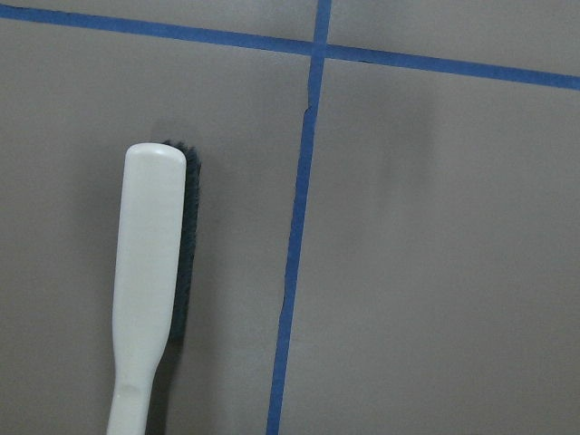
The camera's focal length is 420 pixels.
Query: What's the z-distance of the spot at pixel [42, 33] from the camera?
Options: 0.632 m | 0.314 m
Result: 0.314 m
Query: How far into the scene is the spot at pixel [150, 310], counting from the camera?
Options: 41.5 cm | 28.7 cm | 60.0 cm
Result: 28.7 cm
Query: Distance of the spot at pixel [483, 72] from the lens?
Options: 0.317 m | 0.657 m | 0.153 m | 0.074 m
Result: 0.317 m
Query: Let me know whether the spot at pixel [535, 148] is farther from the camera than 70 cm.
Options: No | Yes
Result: No
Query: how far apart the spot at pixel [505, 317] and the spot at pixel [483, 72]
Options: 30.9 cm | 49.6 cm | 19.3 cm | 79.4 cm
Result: 19.3 cm
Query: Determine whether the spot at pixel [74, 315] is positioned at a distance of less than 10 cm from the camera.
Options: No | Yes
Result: No
